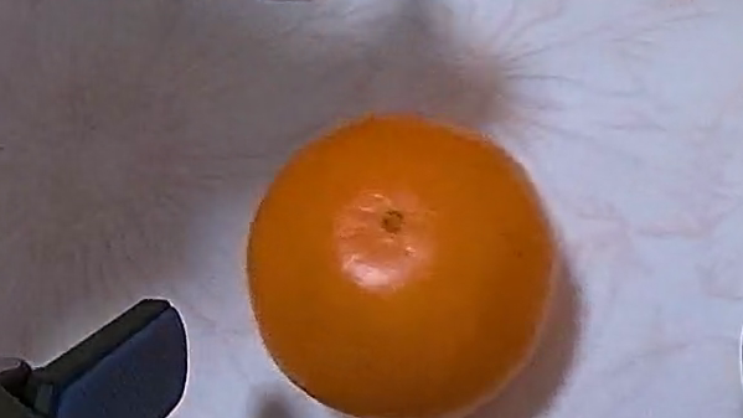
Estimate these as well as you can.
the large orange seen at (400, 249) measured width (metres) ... 0.06
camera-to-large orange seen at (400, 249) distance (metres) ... 0.15
